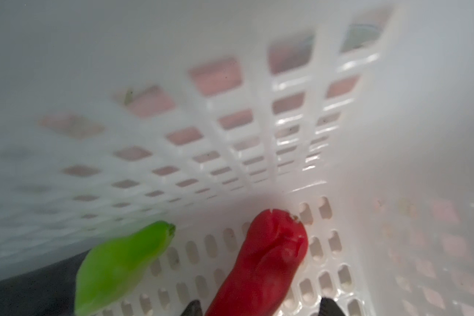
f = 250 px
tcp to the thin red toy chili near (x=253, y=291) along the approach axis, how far approximately 9 mm
